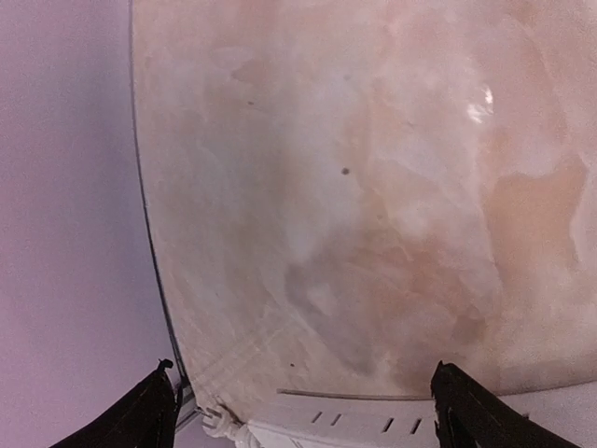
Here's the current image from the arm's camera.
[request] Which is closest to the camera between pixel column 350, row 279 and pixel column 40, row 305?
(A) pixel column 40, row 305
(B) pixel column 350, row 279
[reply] B
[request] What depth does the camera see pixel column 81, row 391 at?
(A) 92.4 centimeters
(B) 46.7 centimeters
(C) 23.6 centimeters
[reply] C
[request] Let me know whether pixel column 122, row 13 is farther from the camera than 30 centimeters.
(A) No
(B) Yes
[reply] A
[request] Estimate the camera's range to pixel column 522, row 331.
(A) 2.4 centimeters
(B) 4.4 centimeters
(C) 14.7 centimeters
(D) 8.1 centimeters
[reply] D
